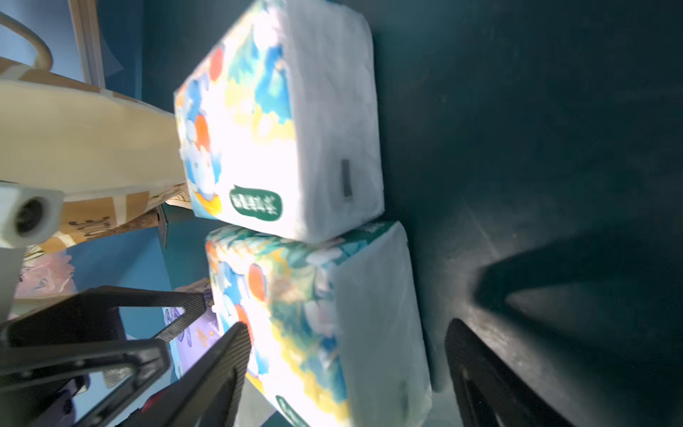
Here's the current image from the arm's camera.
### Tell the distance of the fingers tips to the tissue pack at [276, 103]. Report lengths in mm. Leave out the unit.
89

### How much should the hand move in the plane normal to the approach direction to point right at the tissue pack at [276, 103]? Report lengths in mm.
24 to the left / 80 up

